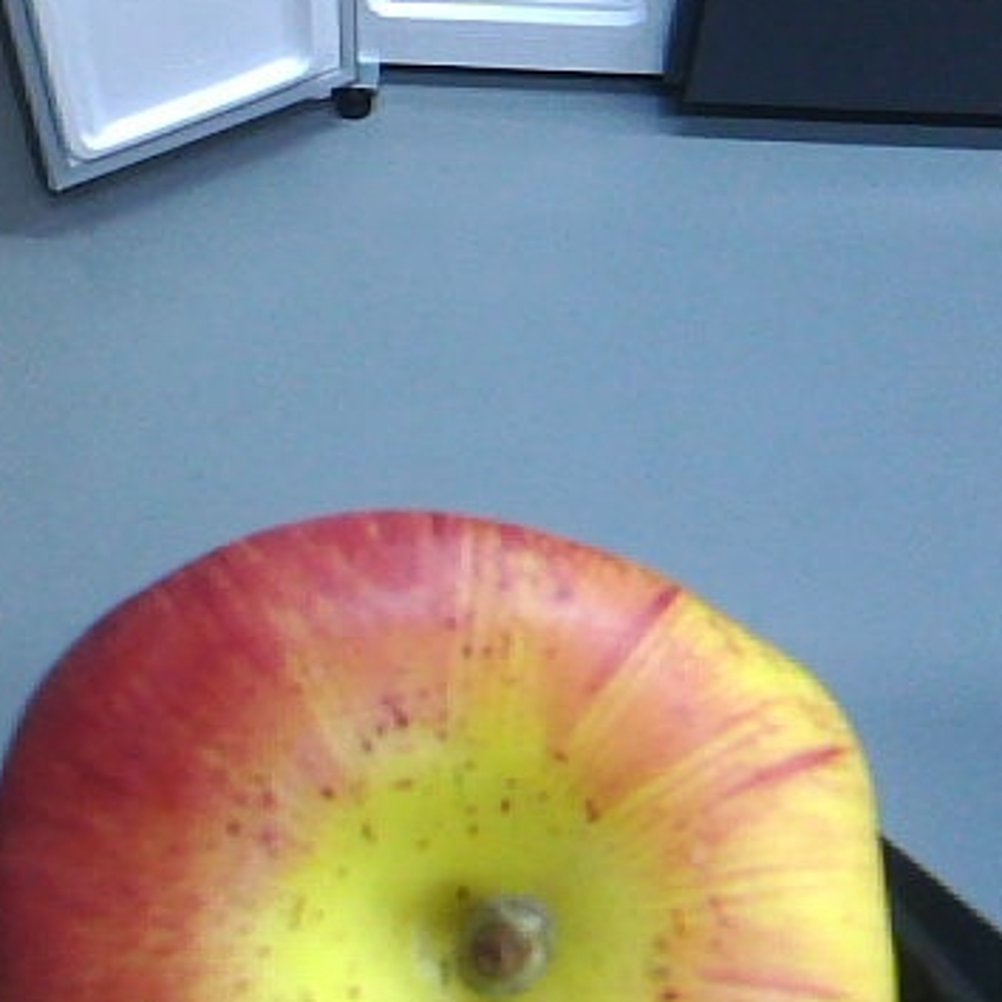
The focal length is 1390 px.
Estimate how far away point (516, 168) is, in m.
1.635
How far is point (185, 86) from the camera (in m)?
1.520
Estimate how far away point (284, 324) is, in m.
1.483
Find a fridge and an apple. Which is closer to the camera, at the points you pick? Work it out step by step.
Fridge: at (151, 41), depth: about 145.3 cm
Apple: at (434, 924), depth: about 9.7 cm
Comparison: 9.7 < 145.3
Closer: apple
